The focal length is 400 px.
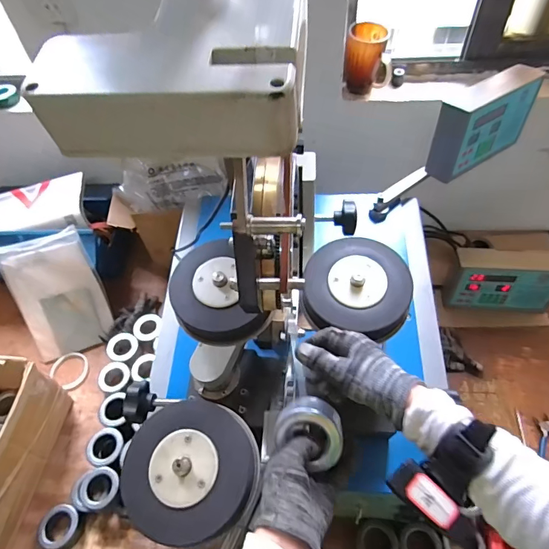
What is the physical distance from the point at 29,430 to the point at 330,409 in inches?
22.83

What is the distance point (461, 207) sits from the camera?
1.025 meters

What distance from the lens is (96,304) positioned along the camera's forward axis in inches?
36.81

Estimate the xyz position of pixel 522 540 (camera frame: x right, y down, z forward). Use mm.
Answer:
(185, 198, 299)

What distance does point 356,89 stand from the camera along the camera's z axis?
0.868 metres

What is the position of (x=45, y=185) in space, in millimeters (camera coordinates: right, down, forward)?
(-559, -216, 981)

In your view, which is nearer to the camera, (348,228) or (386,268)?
(386,268)

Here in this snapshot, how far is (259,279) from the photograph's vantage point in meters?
0.417

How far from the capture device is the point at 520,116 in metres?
0.787

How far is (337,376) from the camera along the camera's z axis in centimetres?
39.1

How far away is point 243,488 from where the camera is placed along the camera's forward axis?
396mm

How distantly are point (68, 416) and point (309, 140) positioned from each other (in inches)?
30.27

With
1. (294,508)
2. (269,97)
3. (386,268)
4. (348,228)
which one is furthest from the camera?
(348,228)

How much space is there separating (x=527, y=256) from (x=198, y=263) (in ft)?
2.405

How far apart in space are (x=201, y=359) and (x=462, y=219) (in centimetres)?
79.0

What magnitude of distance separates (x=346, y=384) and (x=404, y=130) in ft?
1.912

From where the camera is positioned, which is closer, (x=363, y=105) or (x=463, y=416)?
(x=463, y=416)

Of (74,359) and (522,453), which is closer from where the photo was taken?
(522,453)

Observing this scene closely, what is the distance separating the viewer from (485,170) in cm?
97.6

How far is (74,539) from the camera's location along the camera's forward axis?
69.0cm

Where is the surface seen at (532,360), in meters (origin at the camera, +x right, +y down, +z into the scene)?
(0.552, 0.183, 0.859)

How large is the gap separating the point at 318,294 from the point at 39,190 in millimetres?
833

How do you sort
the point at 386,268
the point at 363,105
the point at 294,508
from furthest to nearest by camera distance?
the point at 363,105
the point at 386,268
the point at 294,508
